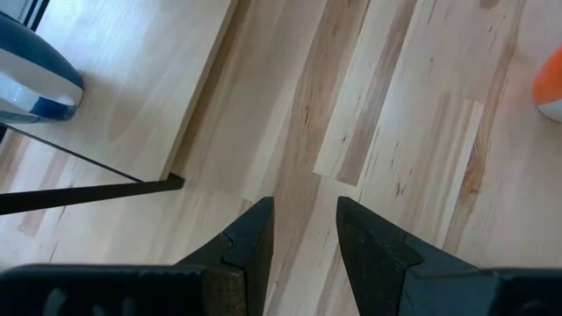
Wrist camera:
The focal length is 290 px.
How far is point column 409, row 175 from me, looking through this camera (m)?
0.264 m.

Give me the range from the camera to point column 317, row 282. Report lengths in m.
0.264 m.

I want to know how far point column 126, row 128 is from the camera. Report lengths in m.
0.265 m.

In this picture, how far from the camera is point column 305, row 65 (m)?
0.293 m.

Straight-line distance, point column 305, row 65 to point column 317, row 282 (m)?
0.214 m.

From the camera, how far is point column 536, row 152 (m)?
0.251 m.

